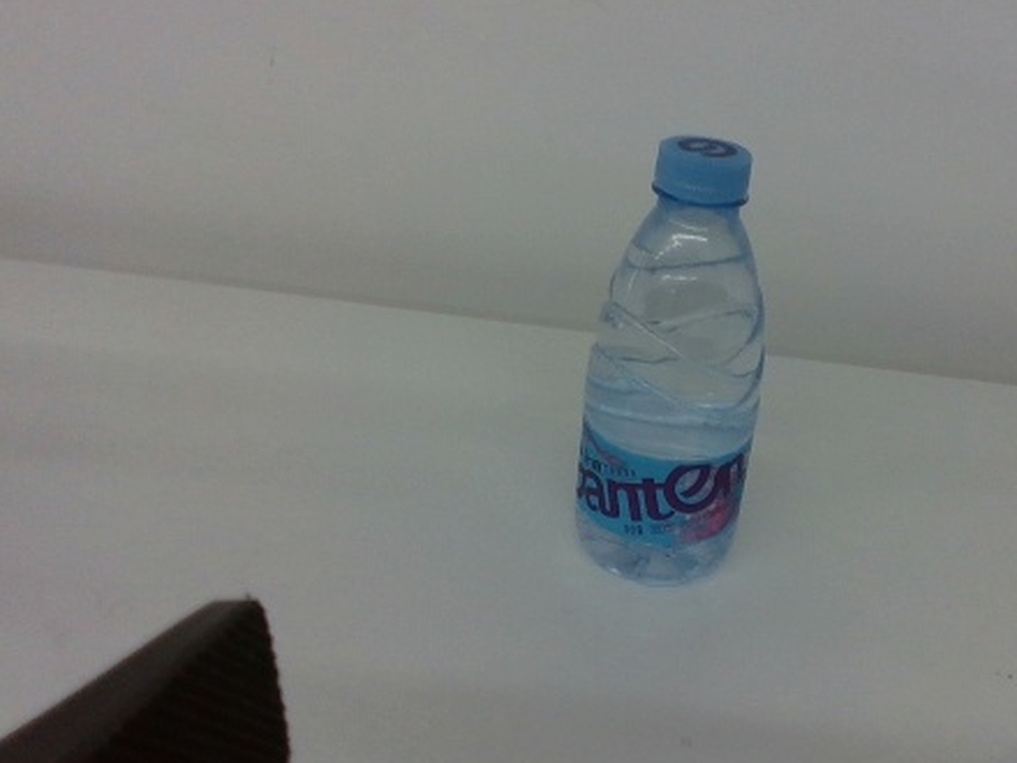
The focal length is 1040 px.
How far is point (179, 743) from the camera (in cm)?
9.8
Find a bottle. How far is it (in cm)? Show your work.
Location: (676, 366)
Opposite edges: (591, 350), (761, 370)
Apparent size = sqrt((761 - 591)^2 + (370 - 350)^2) = 171 px
Physical size: about 5.9 cm
Distance from the camera = focal length * physical size / apparent size = 1040 * 5.9 / 171 = 35.9 cm
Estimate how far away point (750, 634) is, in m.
0.40
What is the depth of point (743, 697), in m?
0.36
